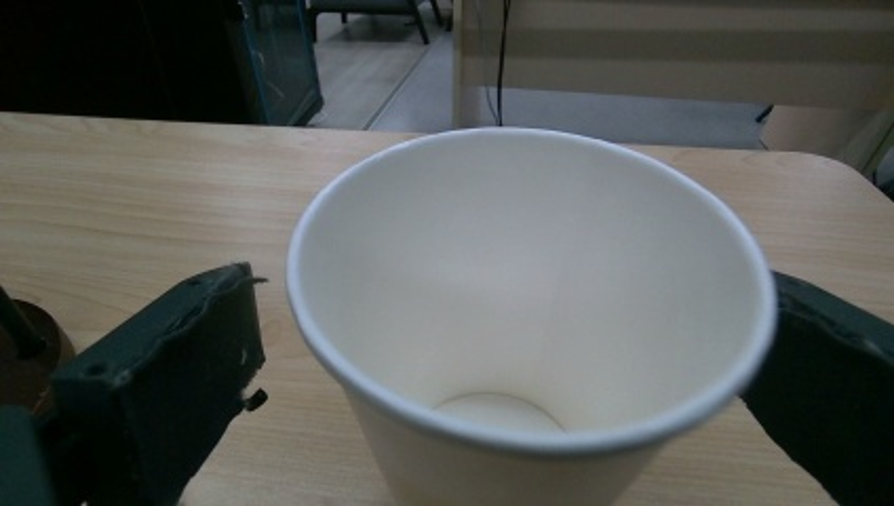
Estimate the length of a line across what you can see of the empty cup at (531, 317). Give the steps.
Actual span ≈ 5.8 cm
Edges: (296, 317), (774, 317)
Span in the image = 774 − 296 = 478 px
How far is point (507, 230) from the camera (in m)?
0.113
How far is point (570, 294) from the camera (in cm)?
11.6
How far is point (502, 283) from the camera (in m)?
0.122
